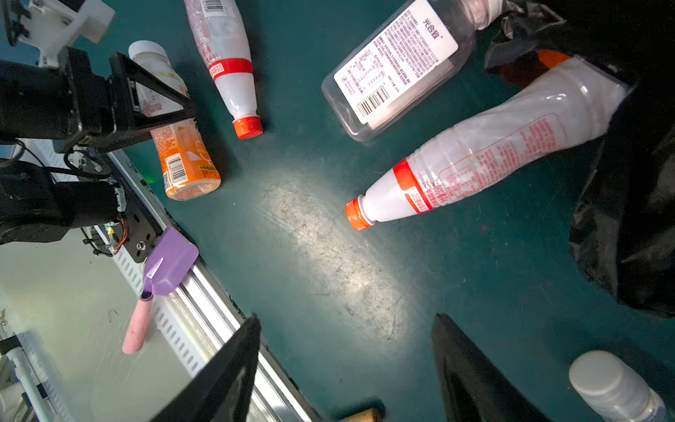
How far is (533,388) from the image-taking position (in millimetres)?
218

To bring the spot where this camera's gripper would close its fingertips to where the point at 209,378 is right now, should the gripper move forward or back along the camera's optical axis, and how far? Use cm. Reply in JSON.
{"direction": "back", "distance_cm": 2.6}

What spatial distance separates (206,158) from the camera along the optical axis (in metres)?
0.290

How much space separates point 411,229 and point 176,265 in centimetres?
31.6

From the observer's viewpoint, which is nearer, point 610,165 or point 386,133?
point 610,165

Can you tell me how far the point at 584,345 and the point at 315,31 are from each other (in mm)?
382

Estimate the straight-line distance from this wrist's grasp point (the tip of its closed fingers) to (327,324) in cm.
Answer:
20.8

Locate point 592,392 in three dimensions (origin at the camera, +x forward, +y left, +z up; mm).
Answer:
(180, -192, -140)

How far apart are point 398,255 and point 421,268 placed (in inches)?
1.00

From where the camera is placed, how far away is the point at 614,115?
0.418 feet

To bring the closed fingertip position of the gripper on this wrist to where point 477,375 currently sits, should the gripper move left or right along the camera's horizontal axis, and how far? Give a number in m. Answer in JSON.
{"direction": "right", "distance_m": 0.038}

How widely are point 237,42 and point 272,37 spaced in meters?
0.050

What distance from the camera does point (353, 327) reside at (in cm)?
27.0

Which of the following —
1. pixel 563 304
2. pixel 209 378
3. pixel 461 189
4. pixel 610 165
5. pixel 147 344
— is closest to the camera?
pixel 209 378

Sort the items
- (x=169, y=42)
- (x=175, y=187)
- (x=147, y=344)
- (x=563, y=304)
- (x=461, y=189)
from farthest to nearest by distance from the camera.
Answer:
(x=147, y=344) > (x=169, y=42) > (x=175, y=187) > (x=563, y=304) > (x=461, y=189)

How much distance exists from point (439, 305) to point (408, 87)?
0.646 ft

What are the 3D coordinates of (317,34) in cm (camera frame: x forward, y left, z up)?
(26.3, 2.3, 16.7)

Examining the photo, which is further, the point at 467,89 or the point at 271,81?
the point at 271,81

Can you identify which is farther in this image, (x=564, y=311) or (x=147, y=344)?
(x=147, y=344)

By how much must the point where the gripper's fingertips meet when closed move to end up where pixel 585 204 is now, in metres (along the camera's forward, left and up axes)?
(0.047, -0.149, 0.046)

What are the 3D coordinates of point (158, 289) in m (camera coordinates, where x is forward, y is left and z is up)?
(0.331, 0.251, -0.122)

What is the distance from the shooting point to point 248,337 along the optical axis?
8.7 cm

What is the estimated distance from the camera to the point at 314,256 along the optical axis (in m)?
0.281

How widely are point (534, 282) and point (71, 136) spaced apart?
1.388 feet

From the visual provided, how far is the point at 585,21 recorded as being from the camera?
0.438ft

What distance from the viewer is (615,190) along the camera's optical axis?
123 millimetres

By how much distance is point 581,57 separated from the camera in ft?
0.426
